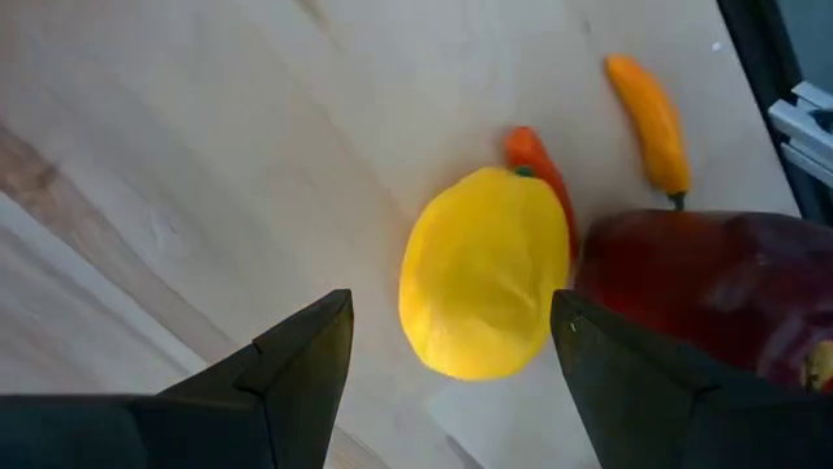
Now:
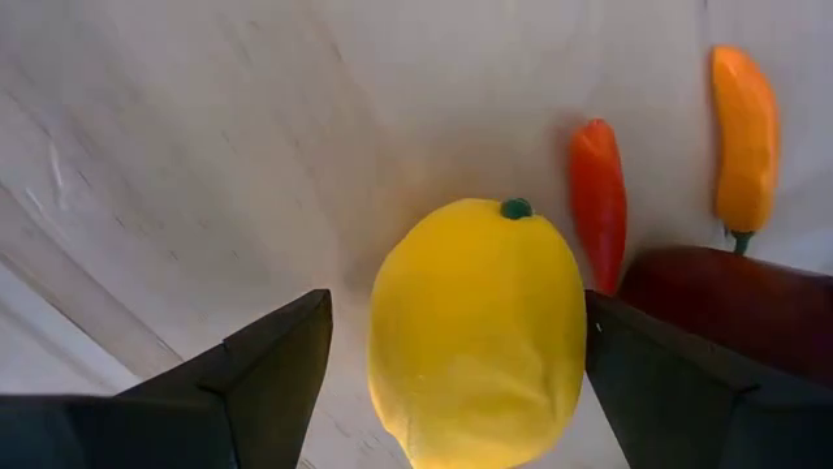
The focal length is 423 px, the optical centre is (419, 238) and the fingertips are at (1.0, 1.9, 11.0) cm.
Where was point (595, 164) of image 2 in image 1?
[528, 163]
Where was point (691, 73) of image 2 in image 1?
[594, 78]
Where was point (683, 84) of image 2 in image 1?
[590, 86]
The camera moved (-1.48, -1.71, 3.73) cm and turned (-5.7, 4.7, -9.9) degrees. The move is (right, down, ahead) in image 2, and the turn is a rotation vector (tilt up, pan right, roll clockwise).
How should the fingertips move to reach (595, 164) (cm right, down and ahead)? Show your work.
Match in image 1: (528, 163)
Lens distortion: small
Without the rotation = (528, 163) rotated by (5.7, -4.7, 9.9) degrees = (508, 138)
Parallax in x = 508 - 595 = -87 px
Pixels from centre = 508 - 419 = 89 px
Depth = (focal length * move right - pixels from centre * move ahead) / parallax = (423 * (-1.48) - 89 * 3.73) / (-87) = (-626.04 - 331.97) / (-87) = -958.01 / (-87) = 11.0 cm
Right of the camera = (x - centre x) * depth / focal length = (595 - 419) * 11.0 / 423 = 4.6 cm
Down from the camera = (y - centre y) * depth / focal length = (164 - 238) * 11.0 / 423 = -1.9 cm
From the fingertips = (right, down, depth) - fingertips = (4.6, -1.9, 11.0) - (1.0, 1.9, 11.0) = (3.6, -3.8, 0.0) cm
Between the fingers? no
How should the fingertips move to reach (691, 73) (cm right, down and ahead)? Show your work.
Match in image 1: (594, 78)
Lens distortion: small
Without the rotation = (594, 78) rotated by (5.7, -4.7, 9.9) degrees = (589, 65)
Parallax in x = 589 - 691 = -102 px
Pixels from centre = 589 - 419 = 170 px
Depth = (focal length * move right - pixels from centre * move ahead) / parallax = (423 * (-1.48) - 170 * 3.73) / (-102) = (-626.04 - 634.1) / (-102) = -1260.14 / (-102) = 12.4 cm
Right of the camera = (x - centre x) * depth / focal length = (691 - 419) * 12.4 / 423 = 8.0 cm
Down from the camera = (y - centre y) * depth / focal length = (73 - 238) * 12.4 / 423 = -4.8 cm
From the fingertips = (right, down, depth) - fingertips = (8.0, -4.8, 12.4) - (1.0, 1.9, 11.0) = (7.0, -6.7, 1.4) cm
Between the fingers? no
